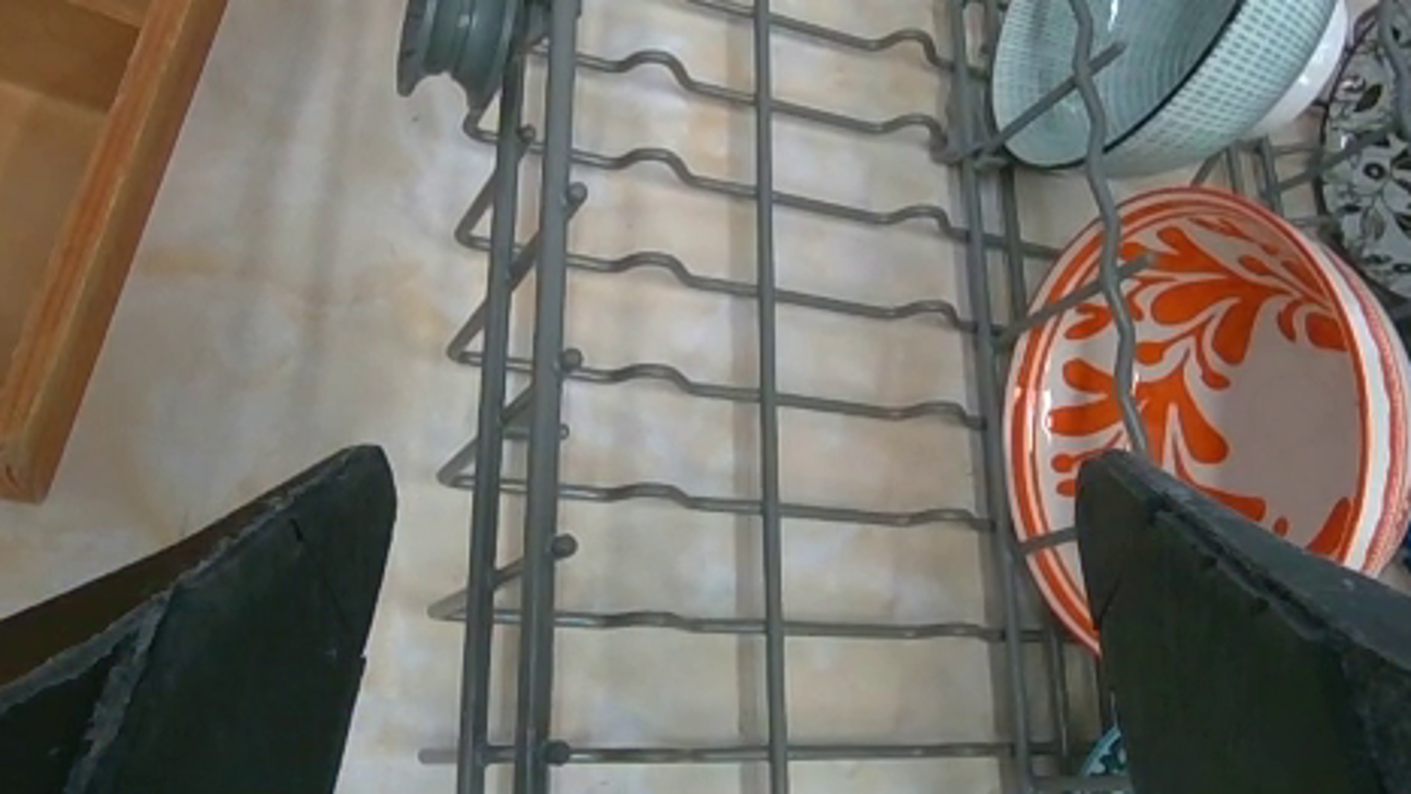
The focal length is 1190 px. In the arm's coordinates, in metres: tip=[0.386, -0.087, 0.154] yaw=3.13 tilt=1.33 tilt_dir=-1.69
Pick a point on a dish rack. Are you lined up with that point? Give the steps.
Dish rack: at (479, 22)
Spot straight below the gripper: (498, 648)
Gap right in the image: about -0.032 m
Gap up in the image: about 0.094 m
Image right, in the arm's axes = (cos(yaw), sin(yaw)) = (cos(3.13), sin(3.13)) = (-1.000, 0.012)
Image up, in the arm's axes = (-sin(yaw), cos(yaw)) = (-0.012, -1.000)
Move = gap right * image right + gap up * image up = -0.032 * (-1.000, 0.012) + 0.094 * (-0.012, -1.000) = (0.031, -0.094) m
Goal = tip + move = (0.386, -0.087) + (0.031, -0.094) = (0.417, -0.181) m
Distance to move = sqrt(0.031^2 + (-0.094)^2) = 0.099 m
Lined up (within 0.02 m)? 0.099 >= 0.02, so no
